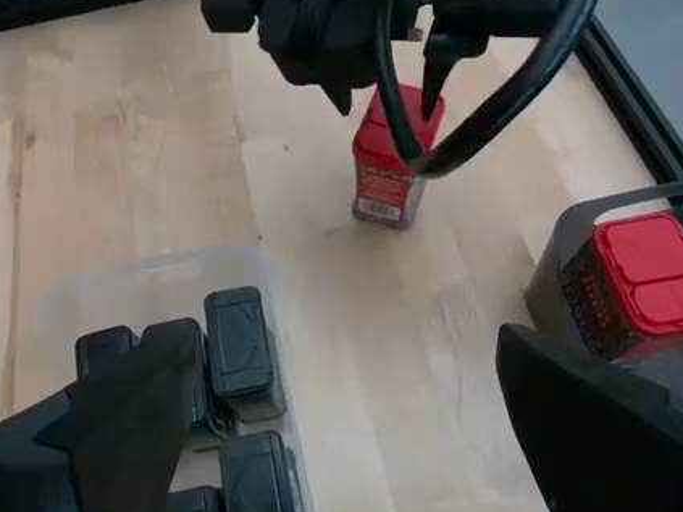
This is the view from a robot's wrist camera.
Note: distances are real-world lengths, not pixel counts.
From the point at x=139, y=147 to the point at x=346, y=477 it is 30.8 centimetres.
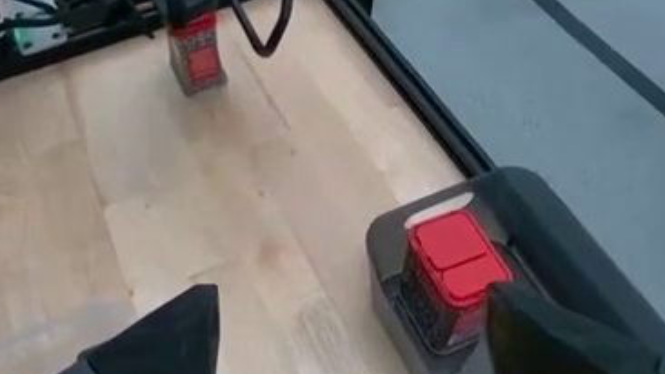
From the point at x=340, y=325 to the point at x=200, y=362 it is 36.5 centimetres.
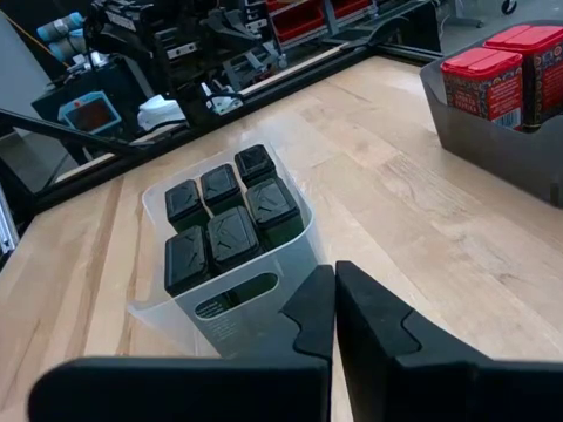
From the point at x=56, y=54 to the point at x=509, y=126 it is 296.5 centimetres.
